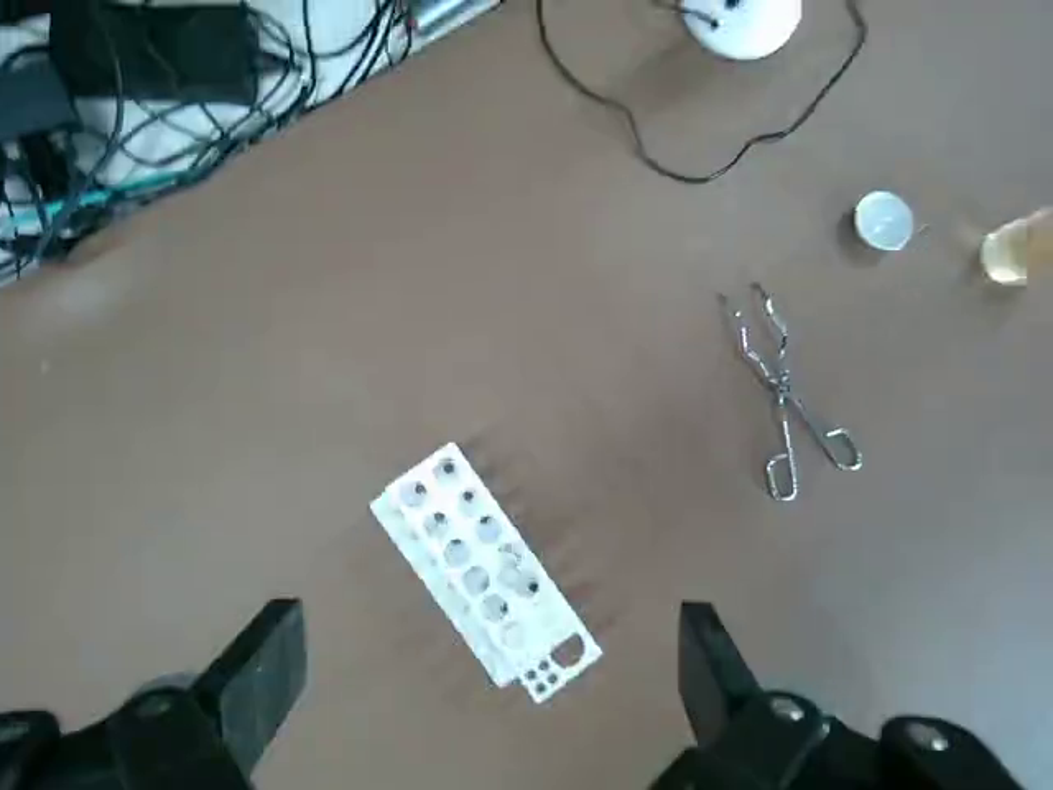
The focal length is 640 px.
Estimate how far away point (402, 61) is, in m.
0.68
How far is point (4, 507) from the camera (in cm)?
58.9
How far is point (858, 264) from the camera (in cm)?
71.1
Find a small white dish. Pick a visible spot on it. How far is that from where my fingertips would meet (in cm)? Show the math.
Where the fingertips would meet: pixel (495, 611), depth ≈ 15.6 cm
Small white dish: pixel (882, 214), depth ≈ 70.0 cm
Forward = object depth − fingertip depth = 70.0 − 15.6 = 54.4 cm
Right of the fingertips ≈ 39.8 cm
Down from the fingertips ≈ -26.0 cm
Straight-line distance = √(forward² + right² + down²) = √(54.4² + 39.8² + (-26.0)²) = 72.2 cm
